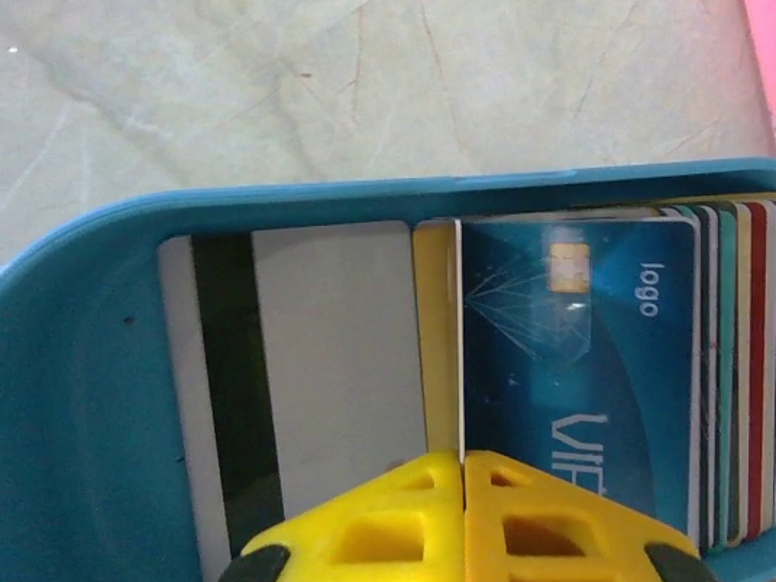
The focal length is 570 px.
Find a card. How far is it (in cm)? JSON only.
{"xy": [294, 329], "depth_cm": 13.0}
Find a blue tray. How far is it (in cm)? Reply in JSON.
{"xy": [97, 542], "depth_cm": 12.3}
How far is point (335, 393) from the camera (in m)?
0.132
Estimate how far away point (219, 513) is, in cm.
12.6
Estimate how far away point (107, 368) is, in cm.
12.0
